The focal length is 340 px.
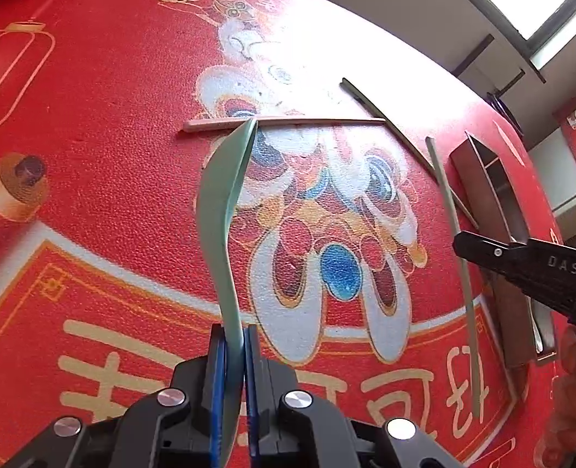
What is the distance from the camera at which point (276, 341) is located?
0.581 feet

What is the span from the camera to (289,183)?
9.18 inches

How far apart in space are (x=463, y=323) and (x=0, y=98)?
40.9cm

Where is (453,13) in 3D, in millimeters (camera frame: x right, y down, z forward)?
(765, -948, 1106)

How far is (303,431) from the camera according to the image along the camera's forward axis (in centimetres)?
6.6

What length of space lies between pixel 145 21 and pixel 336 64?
21.9 cm

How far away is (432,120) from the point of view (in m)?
0.42

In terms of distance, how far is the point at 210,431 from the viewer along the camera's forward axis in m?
0.06

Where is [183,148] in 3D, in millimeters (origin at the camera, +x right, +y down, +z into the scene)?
(-65, -56, 204)

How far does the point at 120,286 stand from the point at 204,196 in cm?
7.5

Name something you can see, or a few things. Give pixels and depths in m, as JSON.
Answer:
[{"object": "pale green spoon", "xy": [222, 212], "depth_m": 0.111}, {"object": "red bench", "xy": [17, 266], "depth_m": 0.125}]

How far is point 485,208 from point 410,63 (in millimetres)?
319

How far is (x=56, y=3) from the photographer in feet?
0.70

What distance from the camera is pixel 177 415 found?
2.56 inches

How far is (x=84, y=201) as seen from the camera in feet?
0.52

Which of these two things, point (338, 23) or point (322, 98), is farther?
point (338, 23)

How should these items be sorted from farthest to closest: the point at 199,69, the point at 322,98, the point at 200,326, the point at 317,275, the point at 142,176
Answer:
the point at 322,98
the point at 199,69
the point at 317,275
the point at 142,176
the point at 200,326

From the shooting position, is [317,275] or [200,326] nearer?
[200,326]
